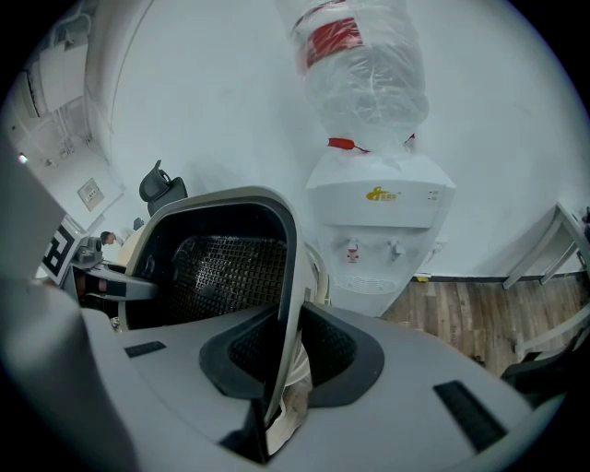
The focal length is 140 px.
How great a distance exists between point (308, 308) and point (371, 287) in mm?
473

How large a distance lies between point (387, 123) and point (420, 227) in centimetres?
21.6

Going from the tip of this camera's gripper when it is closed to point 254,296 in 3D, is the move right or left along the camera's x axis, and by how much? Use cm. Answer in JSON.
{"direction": "left", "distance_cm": 3.8}

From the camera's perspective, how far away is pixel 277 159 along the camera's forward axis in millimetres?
553

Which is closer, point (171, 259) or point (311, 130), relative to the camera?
point (171, 259)

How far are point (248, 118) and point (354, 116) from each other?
1.555 ft

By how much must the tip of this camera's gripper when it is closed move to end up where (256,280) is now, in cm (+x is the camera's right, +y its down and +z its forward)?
(-3.6, 0.0, 4.1)

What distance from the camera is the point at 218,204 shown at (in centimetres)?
13.5

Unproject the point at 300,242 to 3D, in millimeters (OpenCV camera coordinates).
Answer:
(3, 7, 101)

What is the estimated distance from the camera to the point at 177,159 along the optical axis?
2.469 ft

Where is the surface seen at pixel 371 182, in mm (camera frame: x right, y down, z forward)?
(136, -91, 224)

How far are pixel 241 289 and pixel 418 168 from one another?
1.209 feet

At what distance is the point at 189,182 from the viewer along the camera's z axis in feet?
2.912

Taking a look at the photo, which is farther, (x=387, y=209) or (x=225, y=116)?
(x=225, y=116)

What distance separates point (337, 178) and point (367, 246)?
0.728 feet

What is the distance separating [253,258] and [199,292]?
92 mm

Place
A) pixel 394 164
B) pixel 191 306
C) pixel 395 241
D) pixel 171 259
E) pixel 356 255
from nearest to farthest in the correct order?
1. pixel 191 306
2. pixel 171 259
3. pixel 394 164
4. pixel 395 241
5. pixel 356 255

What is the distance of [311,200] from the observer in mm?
303

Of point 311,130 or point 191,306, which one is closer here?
point 191,306

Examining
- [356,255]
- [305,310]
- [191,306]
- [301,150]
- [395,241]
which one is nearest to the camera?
[305,310]

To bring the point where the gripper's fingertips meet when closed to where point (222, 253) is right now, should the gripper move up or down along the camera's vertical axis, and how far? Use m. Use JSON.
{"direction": "up", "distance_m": 0.027}

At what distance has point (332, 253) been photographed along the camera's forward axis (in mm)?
445

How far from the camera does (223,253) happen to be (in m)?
0.163

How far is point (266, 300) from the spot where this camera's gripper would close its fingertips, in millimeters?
46

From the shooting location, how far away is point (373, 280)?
0.456 m

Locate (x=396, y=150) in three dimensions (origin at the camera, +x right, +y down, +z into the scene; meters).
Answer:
(0.211, -0.172, 0.226)

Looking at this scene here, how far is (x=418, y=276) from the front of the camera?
0.758 metres
